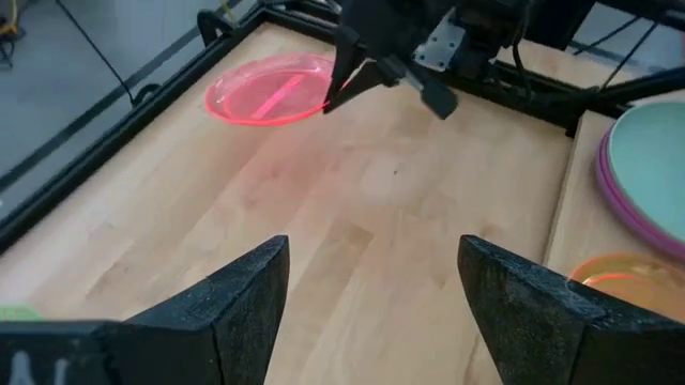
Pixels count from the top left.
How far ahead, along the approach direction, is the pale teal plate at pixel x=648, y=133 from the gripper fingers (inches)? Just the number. 11.6
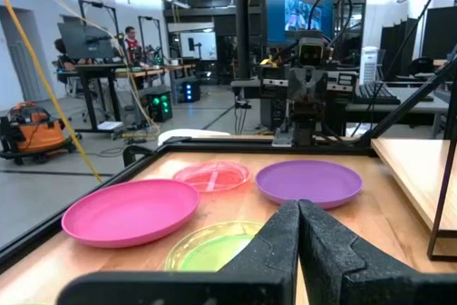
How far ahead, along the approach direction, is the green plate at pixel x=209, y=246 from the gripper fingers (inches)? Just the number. 9.3
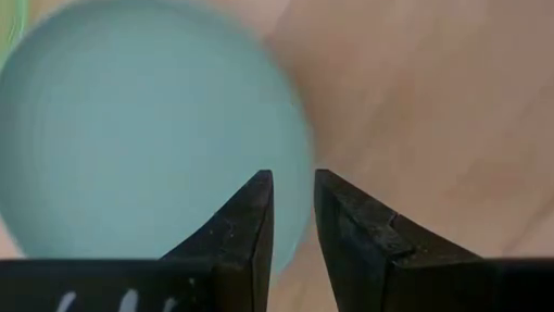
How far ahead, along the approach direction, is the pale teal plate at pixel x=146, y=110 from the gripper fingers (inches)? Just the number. 4.4
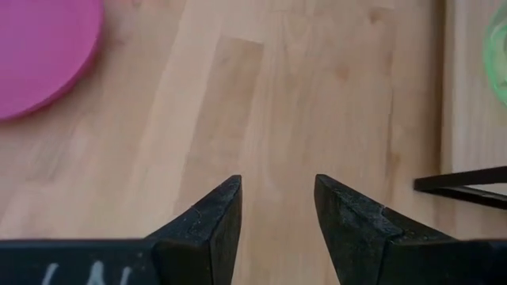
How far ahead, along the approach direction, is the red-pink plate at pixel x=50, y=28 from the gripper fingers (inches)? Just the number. 7.3
